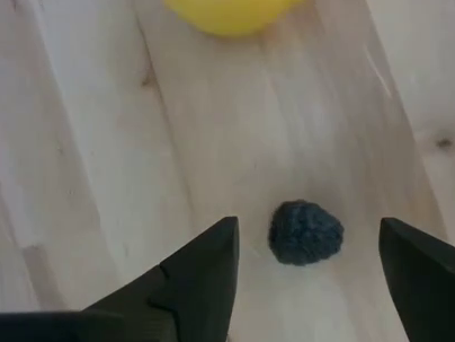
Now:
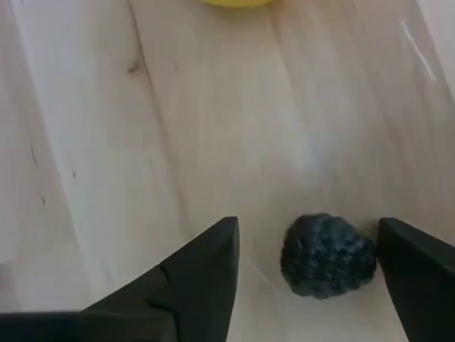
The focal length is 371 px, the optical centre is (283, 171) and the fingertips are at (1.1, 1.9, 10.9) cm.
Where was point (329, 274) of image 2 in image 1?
[305, 247]
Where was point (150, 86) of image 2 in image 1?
[160, 98]
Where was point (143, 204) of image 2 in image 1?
[157, 196]
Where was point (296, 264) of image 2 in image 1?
[280, 240]
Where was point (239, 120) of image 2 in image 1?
[234, 126]
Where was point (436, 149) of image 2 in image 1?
[390, 148]
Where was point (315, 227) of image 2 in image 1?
[294, 211]
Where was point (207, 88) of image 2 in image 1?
[208, 101]
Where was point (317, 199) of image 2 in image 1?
[295, 187]
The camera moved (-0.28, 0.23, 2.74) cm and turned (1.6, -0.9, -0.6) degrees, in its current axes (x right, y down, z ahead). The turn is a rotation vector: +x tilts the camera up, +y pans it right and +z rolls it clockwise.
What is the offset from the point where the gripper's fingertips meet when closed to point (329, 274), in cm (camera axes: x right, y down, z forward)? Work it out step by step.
Match in image 1: (305, 247)
Lens distortion: small
With the camera's turn undone = (305, 247) rotated by (-1.6, 0.9, 0.6) degrees = (310, 258)
Parallax in x = 310 - 329 = -19 px
Pixels from centre = 310 - 283 = 27 px
Depth = (focal length * move right - pixels from centre * move ahead) / parallax = (371 * (-0.28) - 27 * 2.74) / (-19) = (-103.88 - 73.98) / (-19) = -177.86 / (-19) = 9.4 cm
Right of the camera = (x - centre x) * depth / focal length = (329 - 283) * 9.4 / 371 = 1.2 cm
Down from the camera = (y - centre y) * depth / focal length = (274 - 171) * 9.4 / 371 = 2.6 cm
Offset = (right, down, depth) - fingertips = (1.2, 2.6, 9.4) - (1.1, 1.9, 10.9) = (0.1, 0.7, -1.5) cm
Would closing now pinch that exact spot? yes
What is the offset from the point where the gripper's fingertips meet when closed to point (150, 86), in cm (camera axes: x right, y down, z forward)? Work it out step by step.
Match in image 1: (160, 98)
Lens distortion: small
With the camera's turn undone = (160, 98) rotated by (-1.6, 0.9, 0.6) degrees = (168, 108)
Parallax in y = 108 - 86 = 22 px
Pixels from centre = 108 - 171 = -63 px
Depth = (focal length * move down - pixels from centre * move ahead) / parallax = (371 * 0.23 - (-63) * 2.74) / 22 = (85.33 - (-172.62)) / 22 = 257.95 / 22 = 11.7 cm
Right of the camera = (x - centre x) * depth / focal length = (150 - 283) * 11.7 / 371 = -4.2 cm
Down from the camera = (y - centre y) * depth / focal length = (86 - 171) * 11.7 / 371 = -2.7 cm
Offset = (right, down, depth) - fingertips = (-4.2, -2.7, 11.7) - (1.1, 1.9, 10.9) = (-5.3, -4.6, 0.8) cm
Would closing now pinch that exact spot? no
